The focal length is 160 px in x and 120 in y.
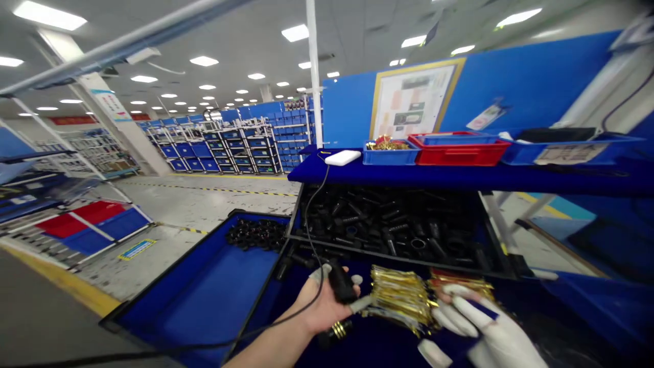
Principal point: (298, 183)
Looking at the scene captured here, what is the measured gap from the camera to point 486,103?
0.524 metres

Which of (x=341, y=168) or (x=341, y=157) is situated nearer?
(x=341, y=157)

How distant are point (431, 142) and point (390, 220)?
391 millimetres

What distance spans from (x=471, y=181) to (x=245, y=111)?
592.7cm

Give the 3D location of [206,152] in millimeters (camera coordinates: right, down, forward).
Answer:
(-2577, -1131, 4447)

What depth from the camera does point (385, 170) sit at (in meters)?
0.623

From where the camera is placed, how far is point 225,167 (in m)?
4.550

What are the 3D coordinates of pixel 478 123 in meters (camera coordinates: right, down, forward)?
(0.640, -0.282, 0.566)

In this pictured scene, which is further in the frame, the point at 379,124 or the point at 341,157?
the point at 379,124

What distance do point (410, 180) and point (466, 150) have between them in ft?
0.710

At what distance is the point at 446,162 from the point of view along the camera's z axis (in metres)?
0.445

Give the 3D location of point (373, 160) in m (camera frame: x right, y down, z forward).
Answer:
(0.232, -0.091, 0.493)

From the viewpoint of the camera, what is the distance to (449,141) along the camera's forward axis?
1.363 ft

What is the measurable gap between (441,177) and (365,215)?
0.315m

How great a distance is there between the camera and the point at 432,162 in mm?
453

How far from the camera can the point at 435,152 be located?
430 mm

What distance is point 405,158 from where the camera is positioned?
46.3cm

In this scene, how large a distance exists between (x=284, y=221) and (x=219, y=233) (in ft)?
1.120

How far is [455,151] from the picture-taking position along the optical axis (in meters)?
0.406

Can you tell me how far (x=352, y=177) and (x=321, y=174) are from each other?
0.429 ft
